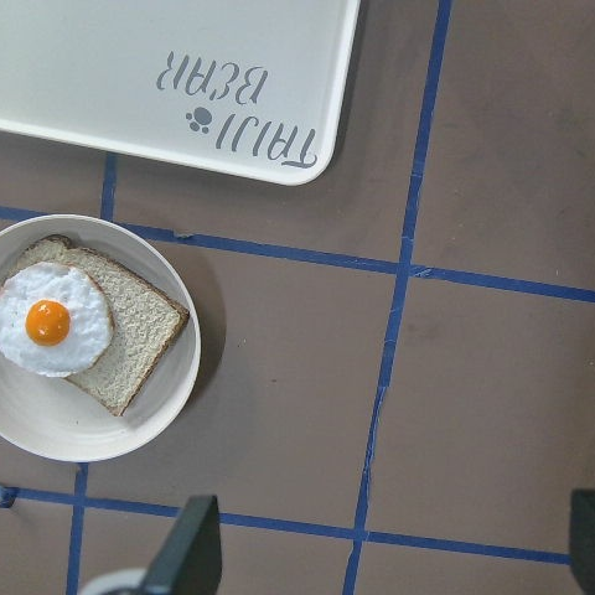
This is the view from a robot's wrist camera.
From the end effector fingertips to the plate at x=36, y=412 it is 42.2 cm.
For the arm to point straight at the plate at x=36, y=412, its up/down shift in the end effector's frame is 7.3 cm down.
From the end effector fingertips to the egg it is 37.3 cm.
